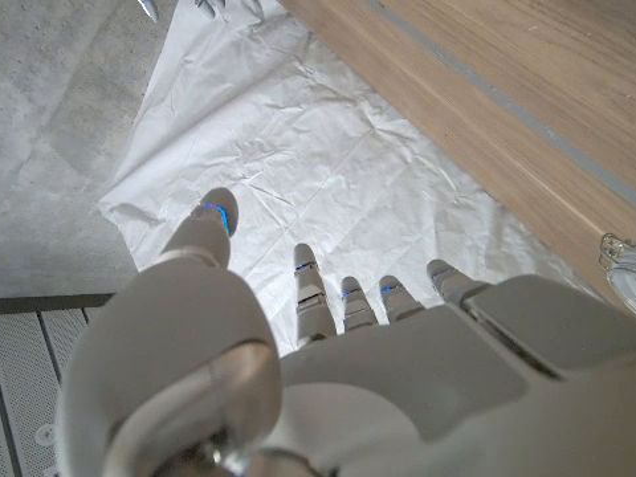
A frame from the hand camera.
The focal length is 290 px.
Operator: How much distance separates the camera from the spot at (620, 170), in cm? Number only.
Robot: 30.4
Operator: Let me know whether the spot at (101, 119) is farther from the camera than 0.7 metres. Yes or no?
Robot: yes
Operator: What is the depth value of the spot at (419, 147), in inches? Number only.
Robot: 25.4
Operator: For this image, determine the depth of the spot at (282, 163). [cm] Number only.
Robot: 74.3
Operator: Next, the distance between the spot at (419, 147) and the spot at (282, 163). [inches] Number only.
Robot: 12.3
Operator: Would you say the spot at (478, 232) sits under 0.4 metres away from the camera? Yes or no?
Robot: no
